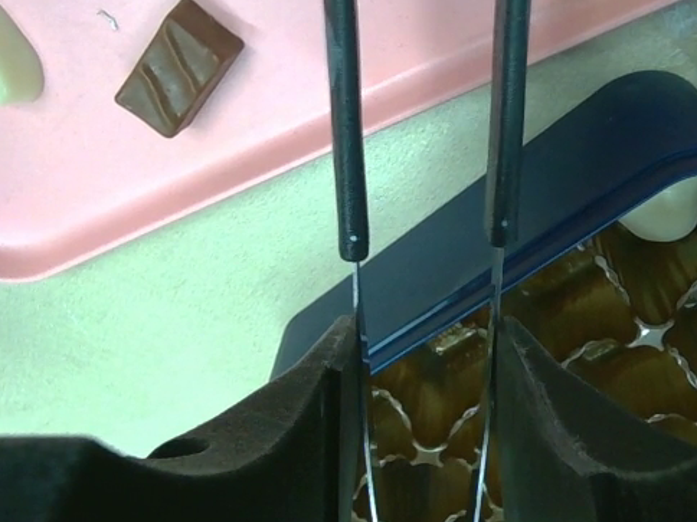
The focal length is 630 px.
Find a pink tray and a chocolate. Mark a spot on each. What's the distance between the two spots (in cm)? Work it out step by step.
Pink tray: pixel (13, 187), depth ≈ 21.2 cm
Chocolate: pixel (192, 51), depth ≈ 17.1 cm
Offset across the image ≈ 8.4 cm
Depth offset = 21.2 - 17.1 = 4.1 cm
Distance = √(offset across the image² + depth offset²) = √(8.4² + 4.1²) = 9.3 cm
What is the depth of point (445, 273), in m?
0.181
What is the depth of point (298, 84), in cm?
19.0
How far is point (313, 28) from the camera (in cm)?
18.0
